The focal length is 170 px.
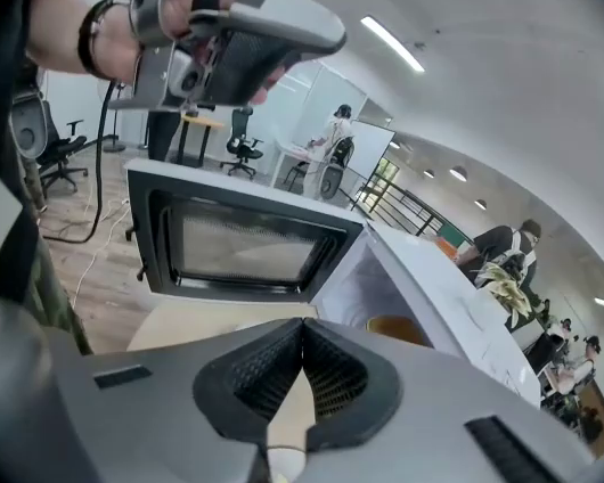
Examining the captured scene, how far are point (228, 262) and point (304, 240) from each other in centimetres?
14.4

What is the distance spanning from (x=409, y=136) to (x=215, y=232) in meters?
4.38

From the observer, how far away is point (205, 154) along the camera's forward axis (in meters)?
2.95

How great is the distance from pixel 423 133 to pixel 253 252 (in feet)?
13.49

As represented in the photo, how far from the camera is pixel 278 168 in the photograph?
8.551 feet

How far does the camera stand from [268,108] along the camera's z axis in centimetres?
283.3

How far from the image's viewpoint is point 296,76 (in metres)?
2.51

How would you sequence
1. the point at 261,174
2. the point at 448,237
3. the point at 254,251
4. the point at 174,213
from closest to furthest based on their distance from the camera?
1. the point at 174,213
2. the point at 254,251
3. the point at 448,237
4. the point at 261,174

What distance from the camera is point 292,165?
3498mm

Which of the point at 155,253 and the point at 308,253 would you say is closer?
the point at 155,253

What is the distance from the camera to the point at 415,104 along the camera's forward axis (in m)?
2.76

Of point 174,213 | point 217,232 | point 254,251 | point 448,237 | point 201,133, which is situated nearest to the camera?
point 174,213

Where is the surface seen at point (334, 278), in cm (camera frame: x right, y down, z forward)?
(7.3, 8.3, 37.9)

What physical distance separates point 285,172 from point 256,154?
0.81m

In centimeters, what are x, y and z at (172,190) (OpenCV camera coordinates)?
(-15.8, -6.1, 17.8)

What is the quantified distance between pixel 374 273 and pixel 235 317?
361mm

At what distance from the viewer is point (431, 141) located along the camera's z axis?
2585 millimetres

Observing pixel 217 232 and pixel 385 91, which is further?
pixel 385 91

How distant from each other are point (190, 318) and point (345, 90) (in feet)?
13.94

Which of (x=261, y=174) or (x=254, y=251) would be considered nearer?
(x=254, y=251)

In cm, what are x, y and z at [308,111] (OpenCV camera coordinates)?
(11.8, -265.0, 300.1)

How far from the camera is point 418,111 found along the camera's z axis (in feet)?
8.94

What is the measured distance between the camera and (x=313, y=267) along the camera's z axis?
0.36 metres
